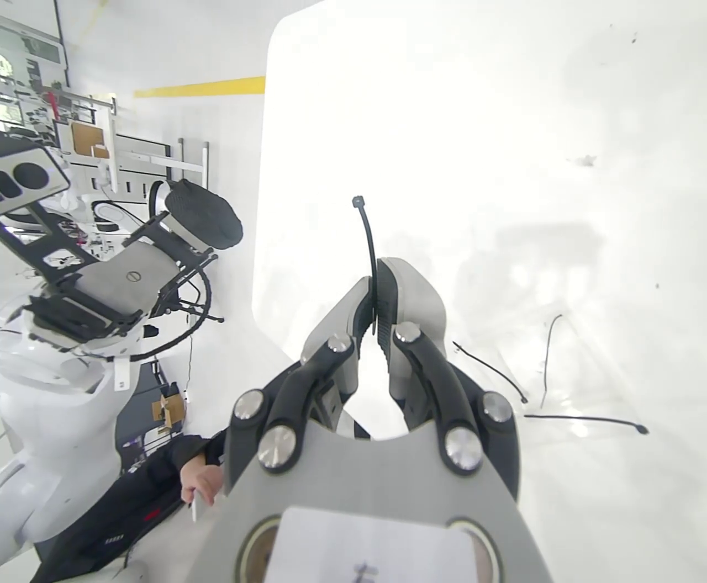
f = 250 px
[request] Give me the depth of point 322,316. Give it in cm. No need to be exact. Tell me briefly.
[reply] The depth of point 322,316 is 42 cm.
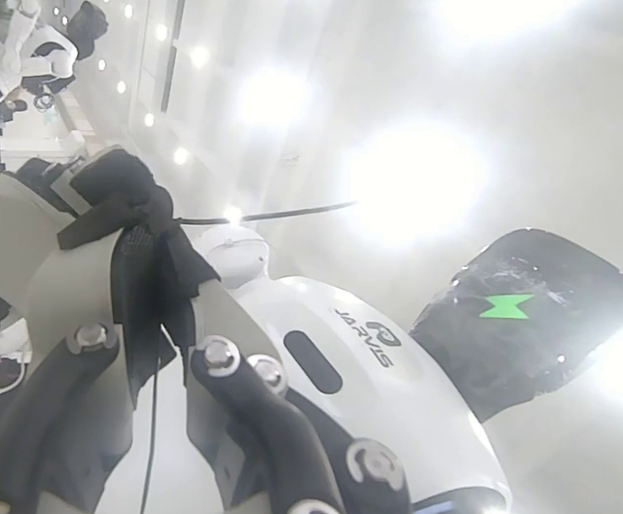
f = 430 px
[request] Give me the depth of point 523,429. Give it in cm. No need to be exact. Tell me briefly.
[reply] The depth of point 523,429 is 350 cm.
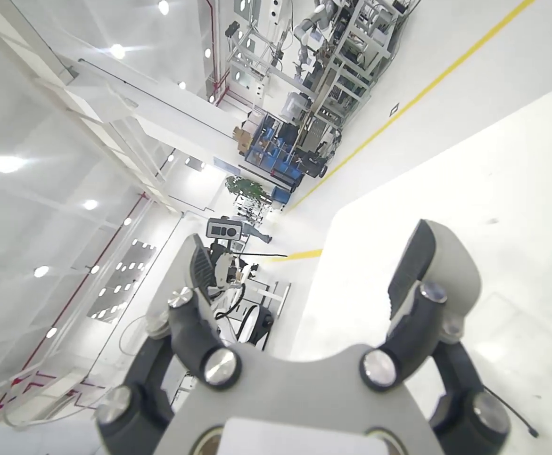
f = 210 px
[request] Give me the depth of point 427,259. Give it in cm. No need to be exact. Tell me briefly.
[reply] The depth of point 427,259 is 7 cm.
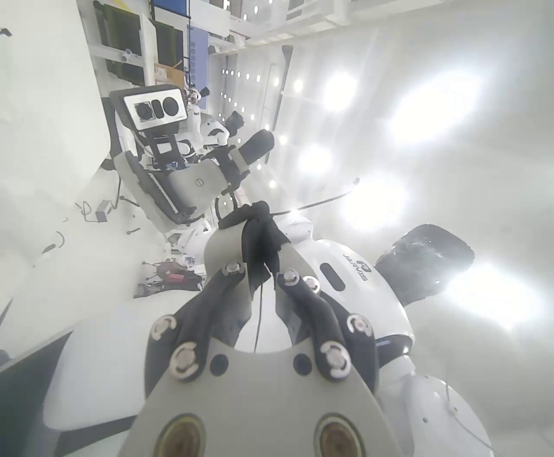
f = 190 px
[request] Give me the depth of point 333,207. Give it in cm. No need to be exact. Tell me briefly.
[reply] The depth of point 333,207 is 457 cm.
